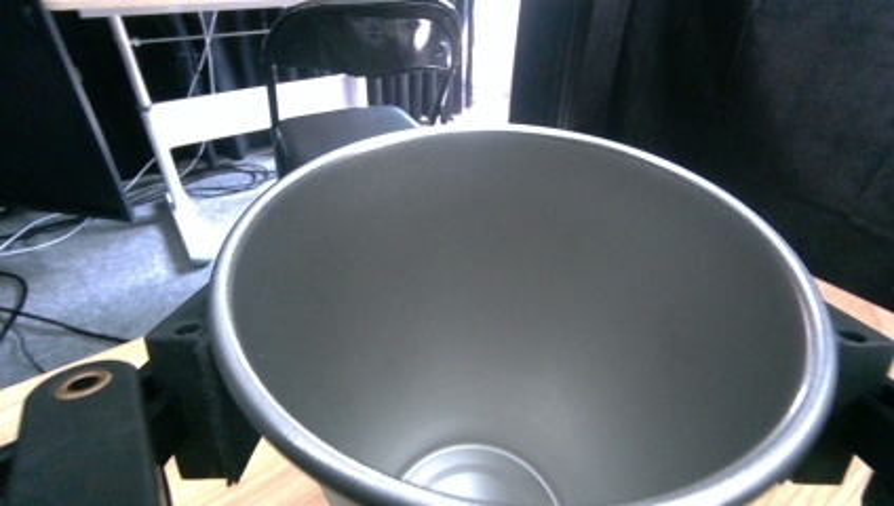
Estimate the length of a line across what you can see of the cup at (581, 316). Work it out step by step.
Actual size ≈ 9.1 cm
Edges: (211, 316), (829, 316)
Size in pixels = 829 - 211 = 618 px
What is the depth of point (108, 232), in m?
1.563
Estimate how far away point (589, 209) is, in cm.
11.3
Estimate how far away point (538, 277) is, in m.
0.129
